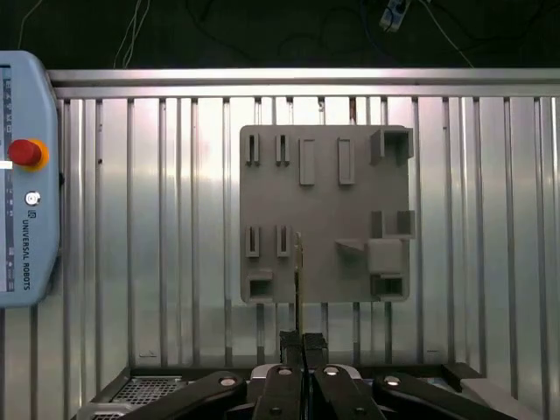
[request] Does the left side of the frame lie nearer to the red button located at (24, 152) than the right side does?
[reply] Yes.
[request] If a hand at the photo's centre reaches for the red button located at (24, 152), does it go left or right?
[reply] Left.
